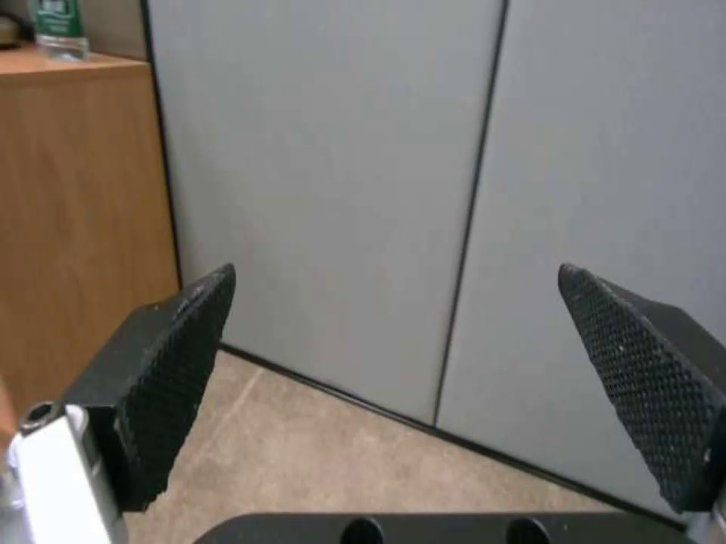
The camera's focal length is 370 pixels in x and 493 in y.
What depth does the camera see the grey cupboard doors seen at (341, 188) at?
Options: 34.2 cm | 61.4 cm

61.4 cm

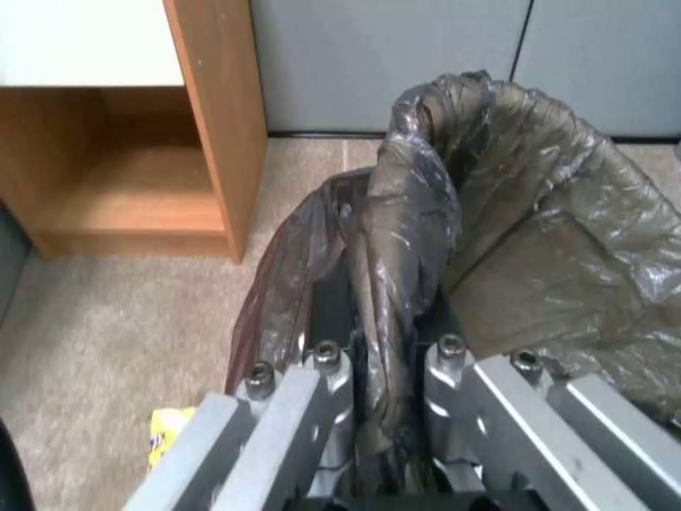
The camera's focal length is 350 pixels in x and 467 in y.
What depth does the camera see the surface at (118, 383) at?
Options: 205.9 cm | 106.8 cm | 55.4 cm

55.4 cm

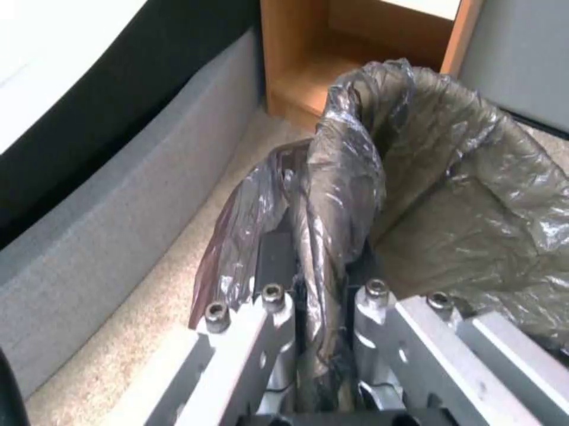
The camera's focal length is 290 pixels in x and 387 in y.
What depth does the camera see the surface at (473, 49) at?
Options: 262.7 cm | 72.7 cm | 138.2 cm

72.7 cm

